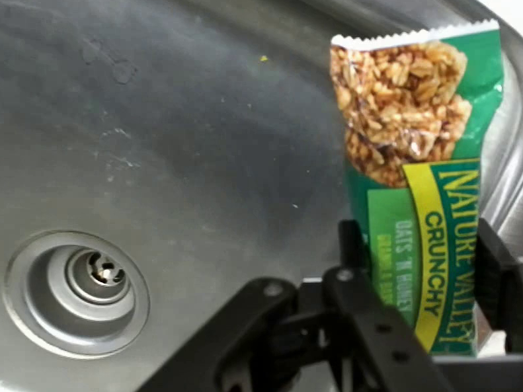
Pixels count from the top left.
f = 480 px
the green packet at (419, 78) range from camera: 13.4 centimetres
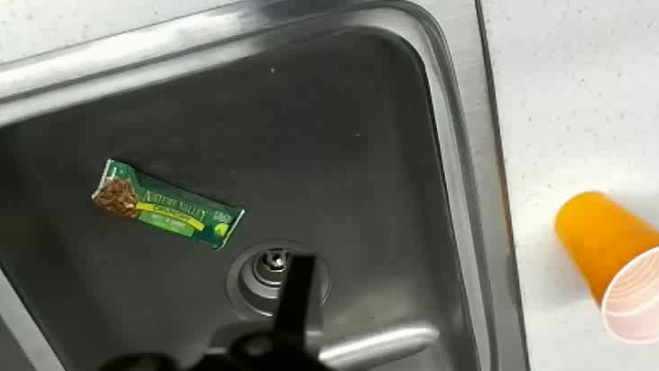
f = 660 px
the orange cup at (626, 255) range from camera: 50.2 centimetres
